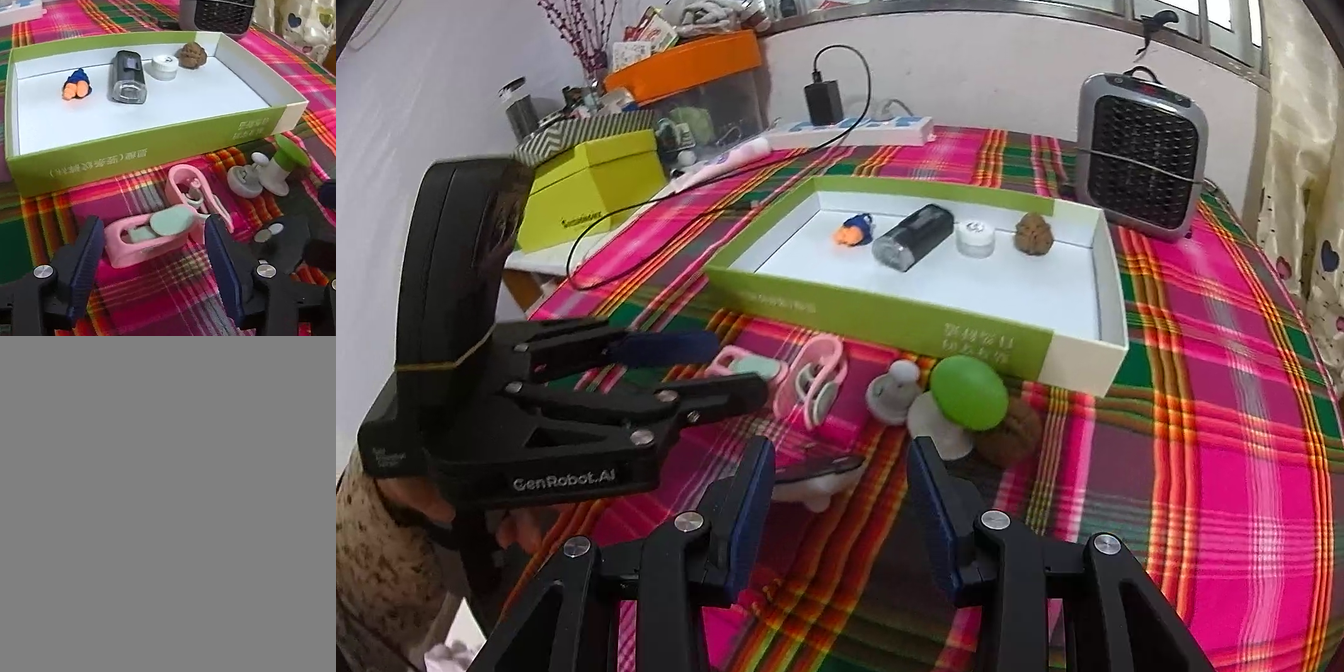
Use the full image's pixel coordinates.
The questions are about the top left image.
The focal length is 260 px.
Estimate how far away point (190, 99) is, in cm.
23.5
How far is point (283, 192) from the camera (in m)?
0.164
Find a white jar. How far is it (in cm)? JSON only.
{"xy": [164, 67], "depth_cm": 23.9}
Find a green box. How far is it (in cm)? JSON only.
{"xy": [136, 159], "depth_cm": 15.9}
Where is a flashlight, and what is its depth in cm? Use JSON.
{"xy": [128, 76], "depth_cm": 20.9}
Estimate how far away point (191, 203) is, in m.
0.142
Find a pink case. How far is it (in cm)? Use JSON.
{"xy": [151, 245], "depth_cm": 11.9}
